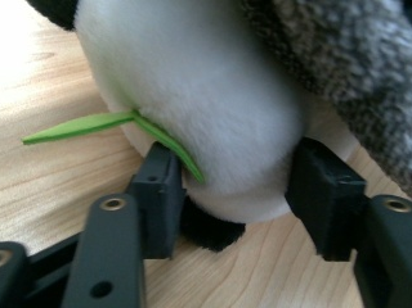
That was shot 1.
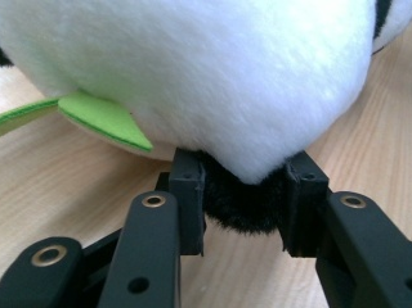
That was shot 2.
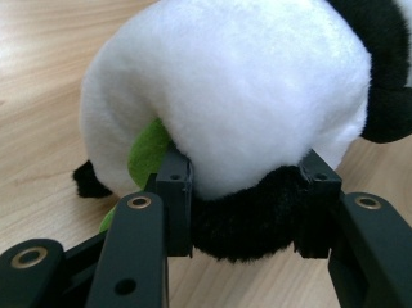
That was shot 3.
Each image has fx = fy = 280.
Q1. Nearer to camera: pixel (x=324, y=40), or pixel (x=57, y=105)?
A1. Pixel (x=324, y=40), by the look of it.

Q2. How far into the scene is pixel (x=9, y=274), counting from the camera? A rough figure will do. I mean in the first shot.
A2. Its depth is about 0.05 m.

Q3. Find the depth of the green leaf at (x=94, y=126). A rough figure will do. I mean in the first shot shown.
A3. The camera is 0.09 m from the green leaf at (x=94, y=126).

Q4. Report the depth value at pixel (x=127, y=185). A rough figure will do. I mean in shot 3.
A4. It's about 0.13 m away.

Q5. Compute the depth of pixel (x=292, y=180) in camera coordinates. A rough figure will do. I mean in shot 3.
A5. Approximately 0.08 m.

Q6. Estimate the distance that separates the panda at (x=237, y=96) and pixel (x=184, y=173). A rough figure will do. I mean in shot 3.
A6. About 0.03 m.

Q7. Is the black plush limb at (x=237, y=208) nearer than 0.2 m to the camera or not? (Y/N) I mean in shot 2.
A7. Y

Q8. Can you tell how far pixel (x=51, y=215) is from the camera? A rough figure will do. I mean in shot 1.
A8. About 0.11 m.

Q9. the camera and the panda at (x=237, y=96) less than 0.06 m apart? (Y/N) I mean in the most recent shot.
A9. N

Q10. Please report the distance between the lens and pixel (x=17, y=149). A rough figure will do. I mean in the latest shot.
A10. 0.17 m or so.

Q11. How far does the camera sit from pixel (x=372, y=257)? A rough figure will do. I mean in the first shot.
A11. I'd say 0.07 m.

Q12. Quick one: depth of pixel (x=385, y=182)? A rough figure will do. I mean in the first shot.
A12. 0.23 m.

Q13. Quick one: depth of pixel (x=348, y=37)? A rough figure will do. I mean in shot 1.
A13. The depth is 0.06 m.

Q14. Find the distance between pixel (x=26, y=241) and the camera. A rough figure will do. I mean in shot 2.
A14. 0.11 m, roughly.

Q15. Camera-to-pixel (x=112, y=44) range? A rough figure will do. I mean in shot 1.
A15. Somewhere near 0.09 m.

